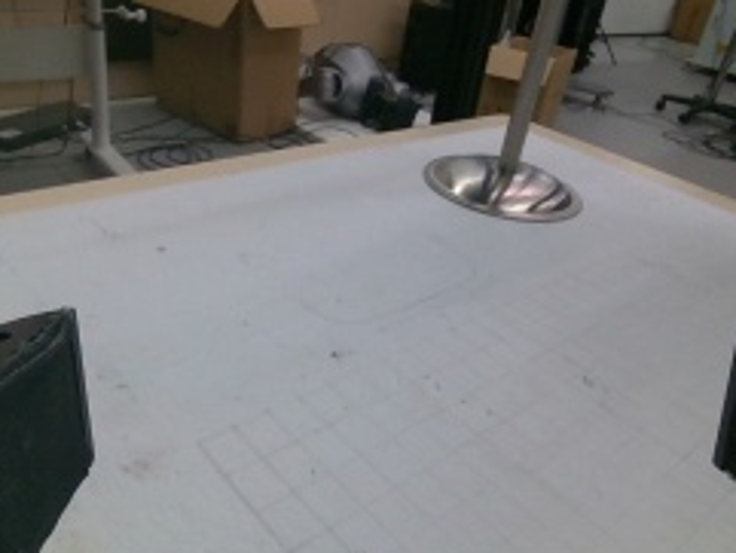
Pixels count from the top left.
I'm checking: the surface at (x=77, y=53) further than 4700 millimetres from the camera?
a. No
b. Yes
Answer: a. No
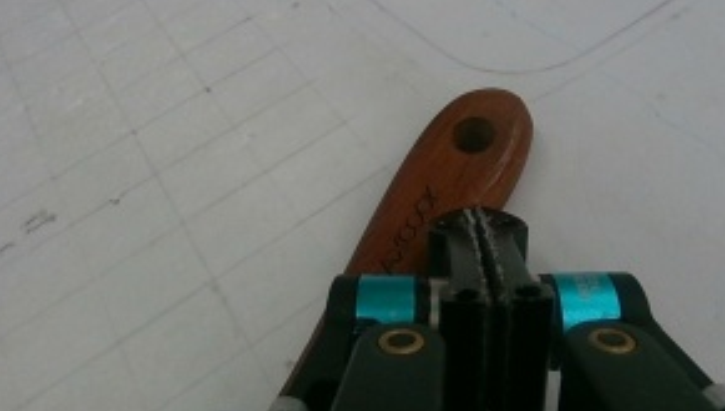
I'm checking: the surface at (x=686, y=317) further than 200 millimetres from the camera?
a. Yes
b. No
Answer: b. No
